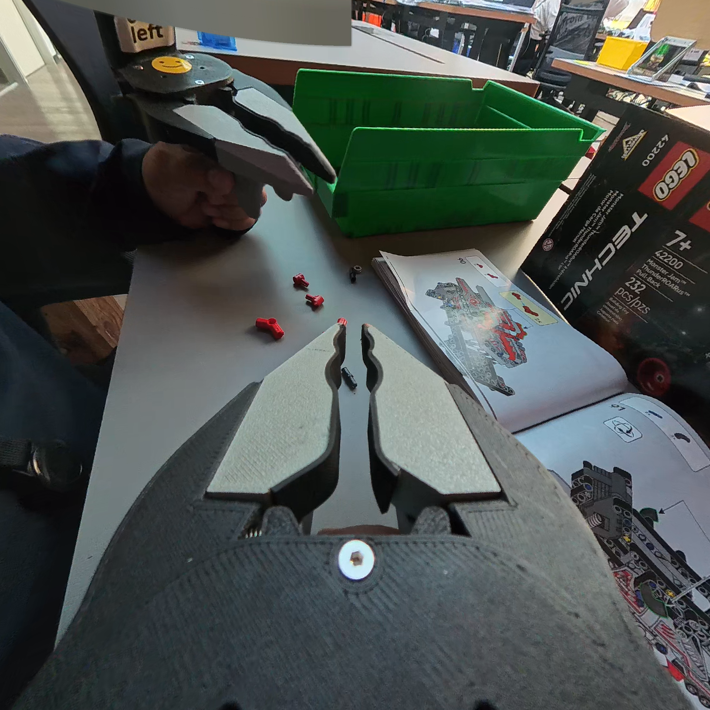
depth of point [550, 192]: 0.360 metres
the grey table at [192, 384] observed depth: 0.196 metres
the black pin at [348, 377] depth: 0.206 metres
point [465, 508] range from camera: 0.062 metres
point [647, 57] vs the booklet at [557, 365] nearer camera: The booklet at [557, 365]
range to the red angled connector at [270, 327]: 0.226 metres
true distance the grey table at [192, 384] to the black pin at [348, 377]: 0.103 metres
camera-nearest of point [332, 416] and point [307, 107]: Point [332, 416]
